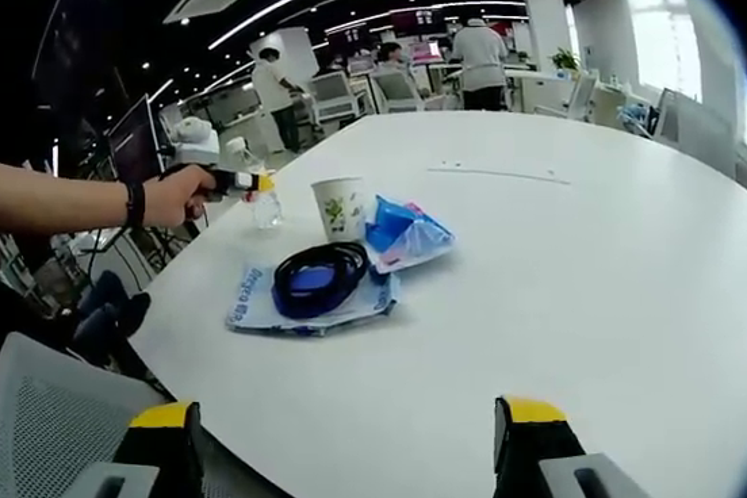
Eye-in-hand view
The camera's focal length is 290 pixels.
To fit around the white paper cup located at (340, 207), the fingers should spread 5.6 cm.
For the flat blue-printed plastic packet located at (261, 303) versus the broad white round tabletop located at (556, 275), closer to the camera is the broad white round tabletop.
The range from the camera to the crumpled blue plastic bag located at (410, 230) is 28.9 cm.
